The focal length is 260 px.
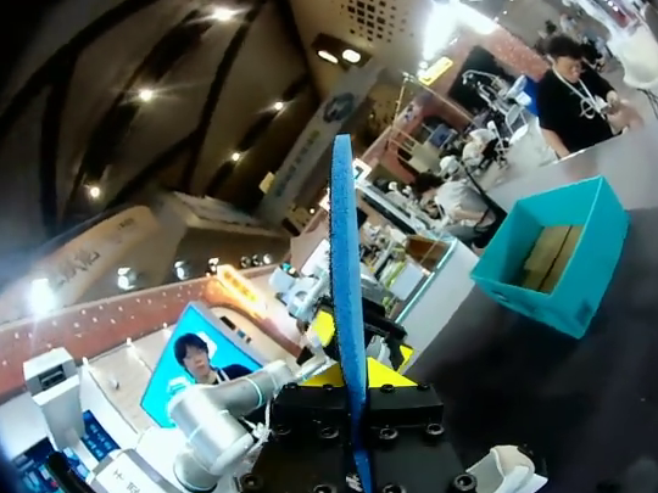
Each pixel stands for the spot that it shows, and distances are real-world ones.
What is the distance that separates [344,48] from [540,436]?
7073 millimetres

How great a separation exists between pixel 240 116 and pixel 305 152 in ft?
6.815

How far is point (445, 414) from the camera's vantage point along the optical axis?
50.1 cm

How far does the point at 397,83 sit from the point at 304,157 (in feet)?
10.362

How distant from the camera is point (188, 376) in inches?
52.90

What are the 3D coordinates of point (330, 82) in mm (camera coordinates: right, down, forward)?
(-79, -4376, 5819)

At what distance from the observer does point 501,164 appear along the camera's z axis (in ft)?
12.002

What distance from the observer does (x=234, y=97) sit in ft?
15.675

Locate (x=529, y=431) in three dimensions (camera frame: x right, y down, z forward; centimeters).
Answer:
(33.5, 31.6, 24.8)

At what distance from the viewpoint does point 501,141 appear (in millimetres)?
3505

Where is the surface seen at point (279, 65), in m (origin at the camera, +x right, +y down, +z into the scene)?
(-1.298, -4.310, 4.912)

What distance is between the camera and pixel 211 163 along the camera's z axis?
570.6 centimetres

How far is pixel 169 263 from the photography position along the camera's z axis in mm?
4201

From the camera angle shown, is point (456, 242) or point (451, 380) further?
point (456, 242)

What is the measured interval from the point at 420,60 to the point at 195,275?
688.4 centimetres

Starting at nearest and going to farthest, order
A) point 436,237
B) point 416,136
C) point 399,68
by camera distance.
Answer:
point 436,237 → point 399,68 → point 416,136

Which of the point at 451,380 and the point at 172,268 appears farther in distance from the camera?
the point at 172,268

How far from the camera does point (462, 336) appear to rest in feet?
2.296

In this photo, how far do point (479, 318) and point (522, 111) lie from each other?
4000 millimetres

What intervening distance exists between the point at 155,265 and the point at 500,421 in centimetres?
497.0

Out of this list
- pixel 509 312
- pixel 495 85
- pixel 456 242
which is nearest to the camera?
pixel 509 312

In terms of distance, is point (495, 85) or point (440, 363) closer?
point (440, 363)

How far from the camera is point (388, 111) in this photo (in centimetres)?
589.2
